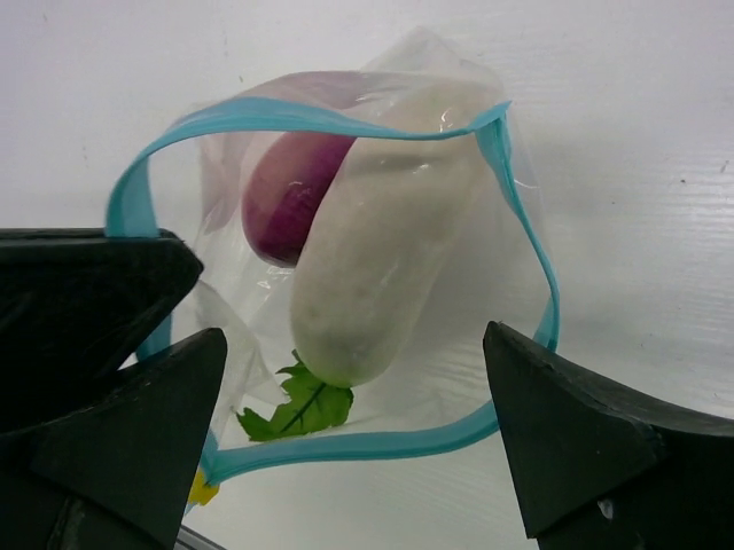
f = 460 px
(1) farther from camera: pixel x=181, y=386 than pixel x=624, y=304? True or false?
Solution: false
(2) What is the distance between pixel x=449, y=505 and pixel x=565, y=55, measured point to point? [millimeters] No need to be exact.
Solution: about 230 mm
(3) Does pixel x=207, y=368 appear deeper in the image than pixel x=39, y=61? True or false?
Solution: false
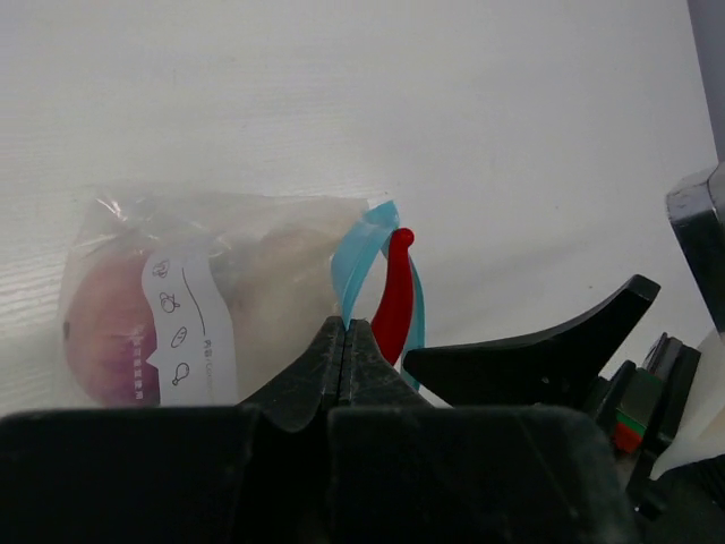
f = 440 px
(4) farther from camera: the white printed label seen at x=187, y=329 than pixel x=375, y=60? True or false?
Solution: false
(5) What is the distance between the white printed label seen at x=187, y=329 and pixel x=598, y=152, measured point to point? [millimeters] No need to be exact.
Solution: about 415 mm
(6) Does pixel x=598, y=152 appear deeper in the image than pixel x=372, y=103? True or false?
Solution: true
